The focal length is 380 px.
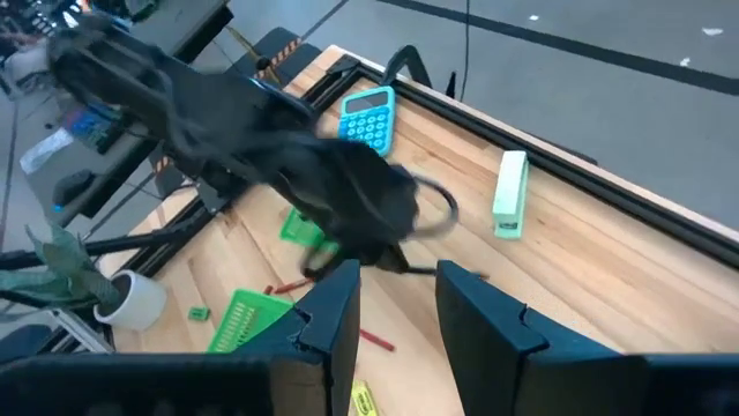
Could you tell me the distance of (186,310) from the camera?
0.672 metres

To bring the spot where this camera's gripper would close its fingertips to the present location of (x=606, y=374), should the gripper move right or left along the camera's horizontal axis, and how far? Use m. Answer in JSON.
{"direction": "right", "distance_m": 0.017}

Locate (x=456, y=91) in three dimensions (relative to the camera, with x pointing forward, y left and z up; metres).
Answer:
(1.862, -0.453, 0.593)

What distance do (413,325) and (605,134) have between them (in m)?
1.343

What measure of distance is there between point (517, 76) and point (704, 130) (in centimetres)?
74.4

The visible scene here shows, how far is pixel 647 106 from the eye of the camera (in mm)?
1408

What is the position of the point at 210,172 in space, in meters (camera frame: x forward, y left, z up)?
(0.741, 0.306, 0.076)

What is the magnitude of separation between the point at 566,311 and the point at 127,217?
2426 millimetres

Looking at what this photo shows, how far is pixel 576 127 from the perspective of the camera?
148.7cm

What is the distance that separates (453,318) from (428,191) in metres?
0.500

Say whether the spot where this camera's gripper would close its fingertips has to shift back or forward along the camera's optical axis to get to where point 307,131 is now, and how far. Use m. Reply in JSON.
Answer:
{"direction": "forward", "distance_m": 0.207}

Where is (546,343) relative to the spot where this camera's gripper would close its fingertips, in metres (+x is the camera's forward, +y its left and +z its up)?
(-0.048, -0.019, -0.003)

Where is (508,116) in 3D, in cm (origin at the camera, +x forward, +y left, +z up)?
(165.5, -63.4, 42.1)

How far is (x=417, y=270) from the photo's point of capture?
52.4cm

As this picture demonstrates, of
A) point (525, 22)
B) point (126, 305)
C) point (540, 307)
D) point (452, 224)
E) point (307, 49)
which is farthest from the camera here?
point (307, 49)

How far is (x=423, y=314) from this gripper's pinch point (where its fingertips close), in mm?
402

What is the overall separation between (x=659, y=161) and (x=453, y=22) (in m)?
1.372

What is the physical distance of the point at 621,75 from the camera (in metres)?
1.521

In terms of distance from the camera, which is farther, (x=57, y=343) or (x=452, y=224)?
(x=57, y=343)

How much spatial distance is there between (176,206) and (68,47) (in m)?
0.545

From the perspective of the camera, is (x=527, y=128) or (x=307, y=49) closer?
(x=527, y=128)

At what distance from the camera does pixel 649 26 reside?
1587 millimetres

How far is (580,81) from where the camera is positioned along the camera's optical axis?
5.219 feet

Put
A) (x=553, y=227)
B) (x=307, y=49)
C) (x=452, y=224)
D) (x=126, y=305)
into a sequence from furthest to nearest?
(x=307, y=49)
(x=126, y=305)
(x=452, y=224)
(x=553, y=227)

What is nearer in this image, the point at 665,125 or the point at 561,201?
the point at 561,201

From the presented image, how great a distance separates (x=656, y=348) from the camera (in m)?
0.372

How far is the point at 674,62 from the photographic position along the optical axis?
145.2cm
